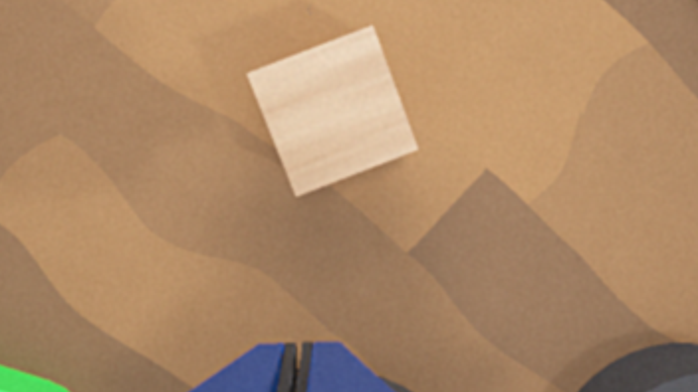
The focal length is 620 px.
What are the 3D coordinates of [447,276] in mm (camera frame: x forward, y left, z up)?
(246, -38, -31)

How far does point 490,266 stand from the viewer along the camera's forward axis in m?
0.247

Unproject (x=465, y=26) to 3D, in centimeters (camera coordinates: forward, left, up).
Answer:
(22.6, -4.3, 6.3)

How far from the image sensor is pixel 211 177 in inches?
9.09

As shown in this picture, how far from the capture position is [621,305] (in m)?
0.255

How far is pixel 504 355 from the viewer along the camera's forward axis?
0.838ft

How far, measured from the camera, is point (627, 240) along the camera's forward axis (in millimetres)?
249

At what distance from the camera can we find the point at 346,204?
0.237m

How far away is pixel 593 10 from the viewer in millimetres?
229

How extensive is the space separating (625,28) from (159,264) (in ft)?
0.647

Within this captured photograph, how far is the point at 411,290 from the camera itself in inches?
9.70
